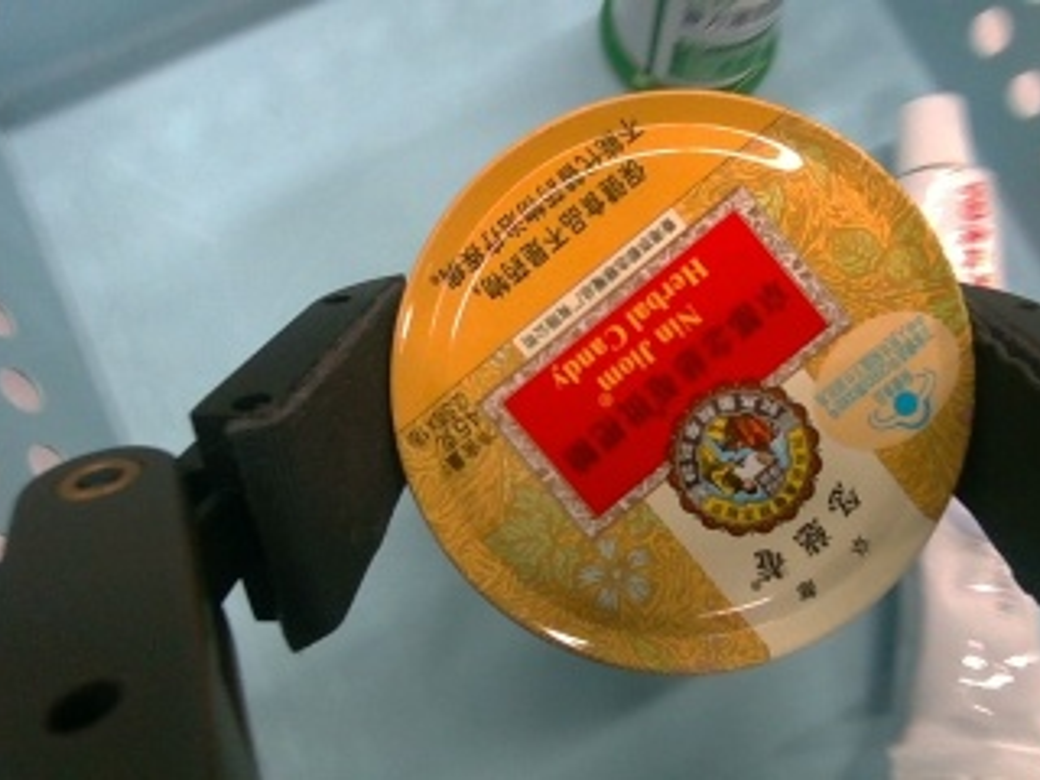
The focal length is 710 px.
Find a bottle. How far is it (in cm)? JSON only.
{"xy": [690, 40], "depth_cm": 13.4}
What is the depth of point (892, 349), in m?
0.08
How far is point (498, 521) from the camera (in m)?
0.08
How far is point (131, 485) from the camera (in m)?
0.07
